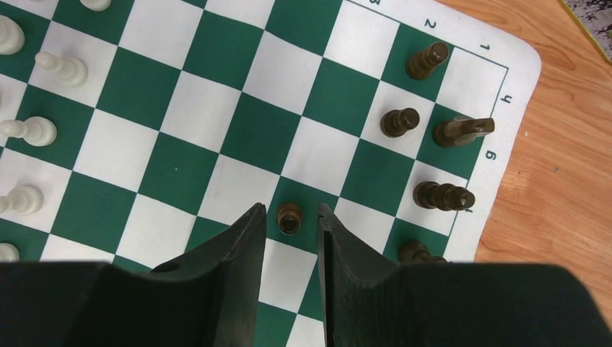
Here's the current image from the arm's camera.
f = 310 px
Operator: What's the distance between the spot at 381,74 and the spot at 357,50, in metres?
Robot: 0.020 m.
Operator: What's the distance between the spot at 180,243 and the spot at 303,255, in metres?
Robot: 0.071 m.
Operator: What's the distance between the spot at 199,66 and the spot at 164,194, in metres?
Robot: 0.075 m.
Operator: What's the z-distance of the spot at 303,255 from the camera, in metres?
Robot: 0.183 m.
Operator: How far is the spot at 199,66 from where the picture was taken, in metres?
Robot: 0.176 m.
